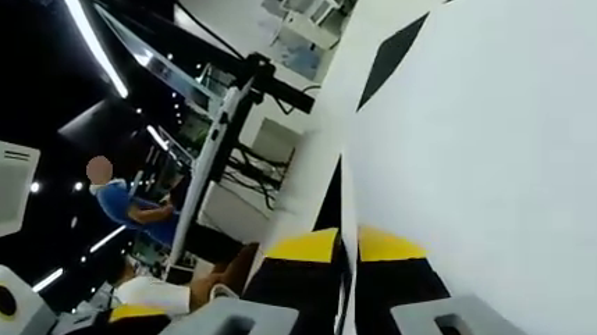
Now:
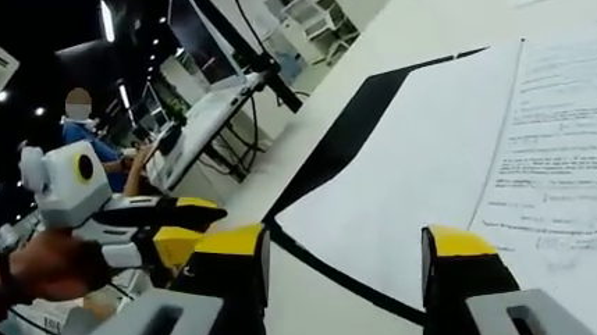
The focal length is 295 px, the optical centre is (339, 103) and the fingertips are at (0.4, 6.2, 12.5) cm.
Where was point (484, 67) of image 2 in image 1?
out of view
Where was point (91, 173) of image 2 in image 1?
[14, 306]
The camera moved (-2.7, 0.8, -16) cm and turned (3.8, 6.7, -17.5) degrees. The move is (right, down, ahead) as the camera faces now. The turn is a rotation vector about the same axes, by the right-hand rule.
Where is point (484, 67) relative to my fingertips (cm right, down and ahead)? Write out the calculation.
Same point in image 1: out of view, so can't triangulate
Depth by eye ≈ 31.1 cm
Right of the camera ≈ 16.8 cm
Down from the camera ≈ -4.2 cm
Offset = (right, down, depth) - fingertips = (16.8, -4.2, 31.1) - (0.4, 6.2, 12.5) = (16.4, -10.4, 18.6) cm
Is that point where the fingertips would close? no
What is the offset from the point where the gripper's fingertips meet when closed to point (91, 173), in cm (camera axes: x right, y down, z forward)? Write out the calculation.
Same point in image 1: (14, 306)
Lens distortion: too large to triangulate
Depth by eye ≈ 18.9 cm
Right of the camera ≈ -22.4 cm
Down from the camera ≈ 6.2 cm
Offset = (right, down, depth) - fingertips = (-22.4, 6.2, 18.9) - (0.4, 6.2, 12.5) = (-22.8, 0.0, 6.4) cm
Is that point where the fingertips would close? no
